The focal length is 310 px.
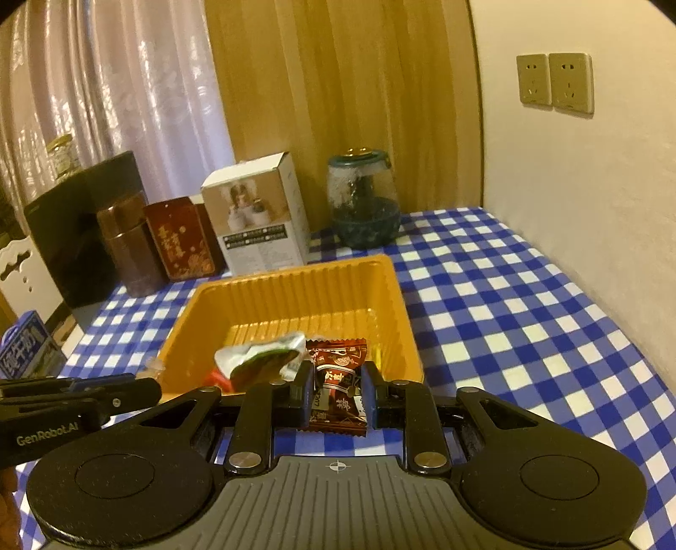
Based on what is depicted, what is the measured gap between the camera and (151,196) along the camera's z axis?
135.0 cm

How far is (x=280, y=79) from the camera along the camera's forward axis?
476 millimetres

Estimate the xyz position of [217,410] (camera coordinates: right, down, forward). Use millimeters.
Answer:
(-34, 33, 82)

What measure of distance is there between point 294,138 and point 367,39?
244mm

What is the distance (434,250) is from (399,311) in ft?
0.832

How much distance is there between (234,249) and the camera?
0.513 m

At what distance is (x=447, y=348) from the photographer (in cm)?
34.5

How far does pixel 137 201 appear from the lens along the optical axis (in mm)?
498

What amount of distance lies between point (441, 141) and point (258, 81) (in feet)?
1.234

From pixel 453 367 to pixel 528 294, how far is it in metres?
0.179

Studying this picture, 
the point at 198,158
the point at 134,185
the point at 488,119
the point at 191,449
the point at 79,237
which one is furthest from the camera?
the point at 198,158

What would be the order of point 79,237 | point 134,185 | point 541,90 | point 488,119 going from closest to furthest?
point 541,90 → point 488,119 → point 79,237 → point 134,185

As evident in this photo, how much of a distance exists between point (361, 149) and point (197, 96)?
1120 millimetres

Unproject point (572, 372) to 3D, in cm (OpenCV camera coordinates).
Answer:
(26.0, 8.8, 27.1)

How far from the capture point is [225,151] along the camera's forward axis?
50.53 inches

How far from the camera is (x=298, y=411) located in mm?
89

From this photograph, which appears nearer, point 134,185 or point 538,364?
point 538,364

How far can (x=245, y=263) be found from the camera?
1.738 ft

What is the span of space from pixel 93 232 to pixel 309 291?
2.218 ft

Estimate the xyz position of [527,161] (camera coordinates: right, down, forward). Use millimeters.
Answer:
(333, -229, 447)

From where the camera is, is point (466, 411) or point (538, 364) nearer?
point (466, 411)

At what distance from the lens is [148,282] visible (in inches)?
21.67

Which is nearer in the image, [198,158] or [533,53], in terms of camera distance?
[533,53]
